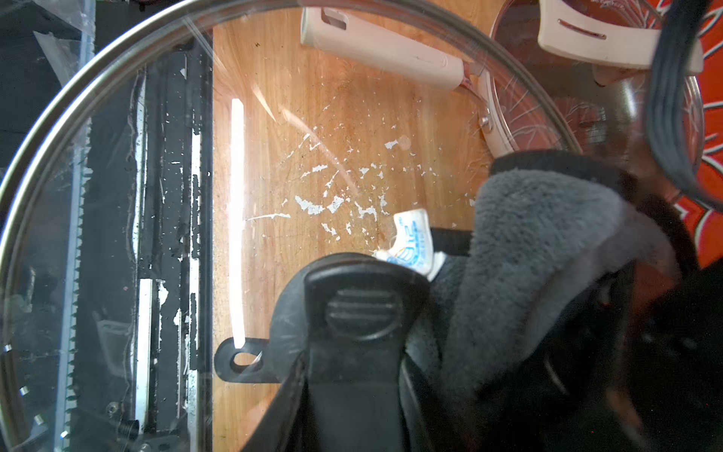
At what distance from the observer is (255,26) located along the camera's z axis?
1.118 ft

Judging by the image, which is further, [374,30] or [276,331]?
[374,30]

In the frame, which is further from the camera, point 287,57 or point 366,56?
point 287,57

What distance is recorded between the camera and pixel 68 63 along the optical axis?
0.29 m

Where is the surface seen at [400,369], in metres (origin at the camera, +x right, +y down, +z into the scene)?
(0.015, 0.045, 0.082)

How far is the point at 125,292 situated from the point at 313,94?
0.31m

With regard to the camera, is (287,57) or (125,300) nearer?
(125,300)

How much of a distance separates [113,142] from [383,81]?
1.134ft

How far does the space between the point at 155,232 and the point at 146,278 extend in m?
0.05

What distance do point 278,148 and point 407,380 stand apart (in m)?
0.30

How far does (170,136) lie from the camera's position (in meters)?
0.31

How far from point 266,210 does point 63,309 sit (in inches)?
8.86

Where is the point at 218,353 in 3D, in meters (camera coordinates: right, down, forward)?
(-0.102, 0.094, 0.191)

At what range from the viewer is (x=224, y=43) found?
1.086 feet

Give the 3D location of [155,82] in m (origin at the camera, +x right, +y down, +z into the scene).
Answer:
(-0.244, -0.158, 0.310)

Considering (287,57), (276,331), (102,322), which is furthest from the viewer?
(287,57)

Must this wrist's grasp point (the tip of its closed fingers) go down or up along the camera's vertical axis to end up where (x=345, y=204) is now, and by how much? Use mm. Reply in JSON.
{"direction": "up", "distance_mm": 70}

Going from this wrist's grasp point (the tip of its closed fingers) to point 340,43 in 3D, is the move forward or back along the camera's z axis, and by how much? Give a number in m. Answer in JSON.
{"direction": "forward", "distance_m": 0.128}

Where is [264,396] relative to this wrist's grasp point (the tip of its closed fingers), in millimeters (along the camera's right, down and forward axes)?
(-101, 136, 192)

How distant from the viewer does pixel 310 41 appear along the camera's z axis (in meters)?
0.22

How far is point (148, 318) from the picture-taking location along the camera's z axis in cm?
27.6

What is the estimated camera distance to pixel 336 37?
219 mm

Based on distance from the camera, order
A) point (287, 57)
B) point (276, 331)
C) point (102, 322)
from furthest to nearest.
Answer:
point (287, 57) → point (102, 322) → point (276, 331)

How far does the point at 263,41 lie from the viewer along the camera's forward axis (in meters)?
0.34

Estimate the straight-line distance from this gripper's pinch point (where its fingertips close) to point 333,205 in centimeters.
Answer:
24.4

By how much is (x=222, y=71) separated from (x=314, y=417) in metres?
0.38

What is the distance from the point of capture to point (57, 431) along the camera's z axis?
0.25 meters
